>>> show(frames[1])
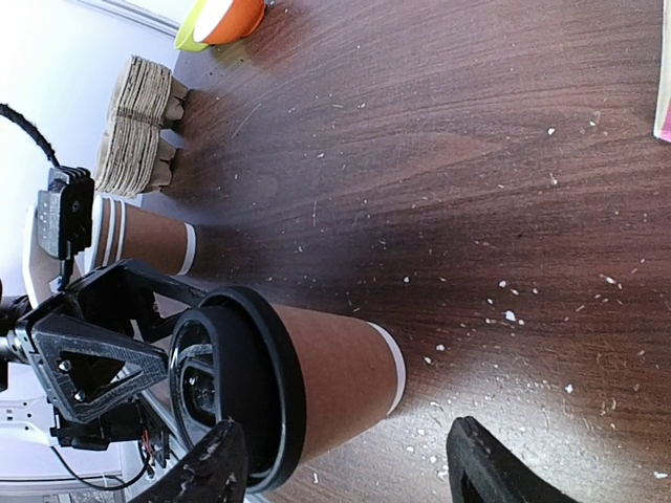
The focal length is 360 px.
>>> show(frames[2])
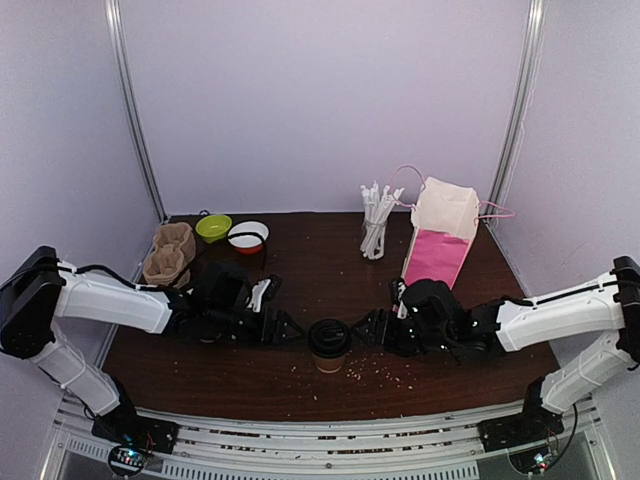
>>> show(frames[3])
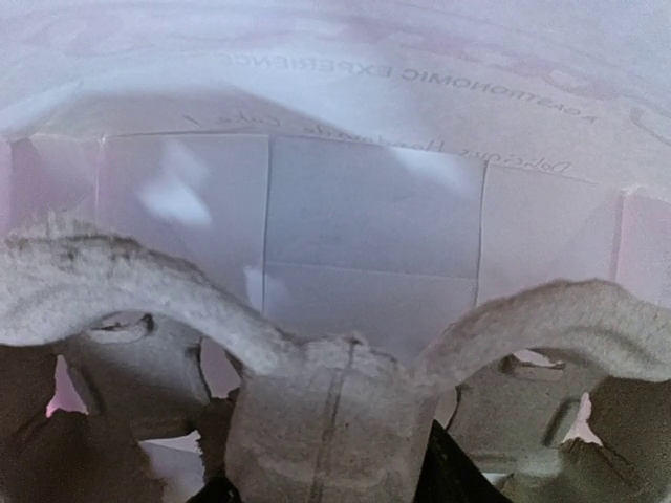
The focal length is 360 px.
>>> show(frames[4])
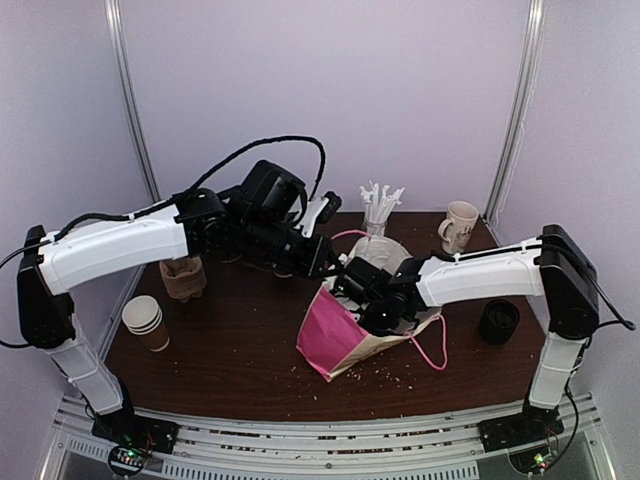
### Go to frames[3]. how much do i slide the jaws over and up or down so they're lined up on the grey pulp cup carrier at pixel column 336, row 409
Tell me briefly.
You'd go 0.1 in left and 1.4 in up.

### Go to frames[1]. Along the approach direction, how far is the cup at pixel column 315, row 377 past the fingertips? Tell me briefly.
The cup at pixel column 315, row 377 is 1.4 in ahead.

